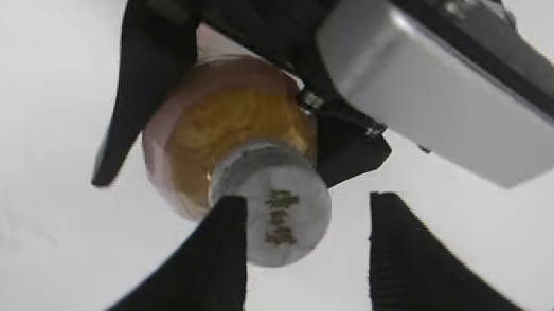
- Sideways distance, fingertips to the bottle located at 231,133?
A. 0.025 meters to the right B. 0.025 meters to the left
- B
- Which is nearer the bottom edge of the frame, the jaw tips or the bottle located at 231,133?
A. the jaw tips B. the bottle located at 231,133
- A
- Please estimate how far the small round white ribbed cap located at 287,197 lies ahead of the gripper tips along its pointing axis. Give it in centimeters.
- 1.9 centimeters
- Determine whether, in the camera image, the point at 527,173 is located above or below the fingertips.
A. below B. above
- B
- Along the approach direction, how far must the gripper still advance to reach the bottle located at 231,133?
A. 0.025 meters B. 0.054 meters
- B
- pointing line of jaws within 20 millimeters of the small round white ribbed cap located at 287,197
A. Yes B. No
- A
